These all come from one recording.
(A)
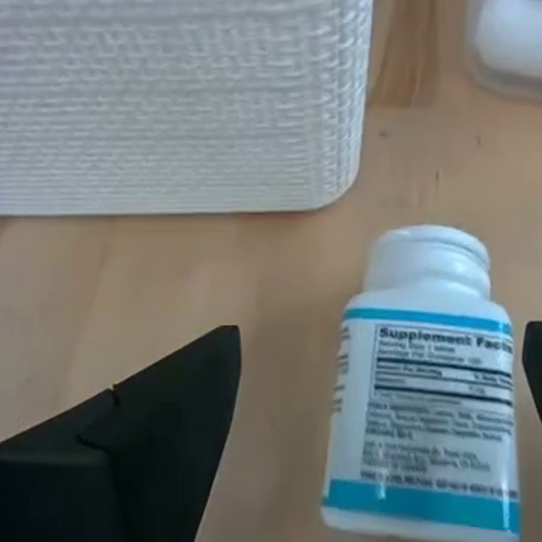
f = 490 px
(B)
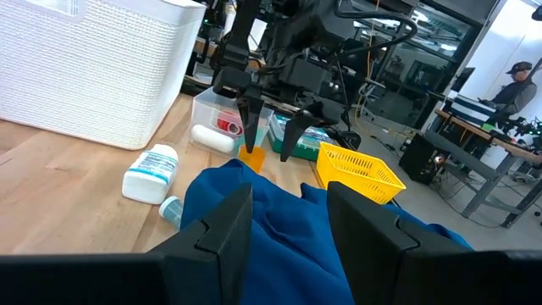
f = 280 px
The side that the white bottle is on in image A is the right.
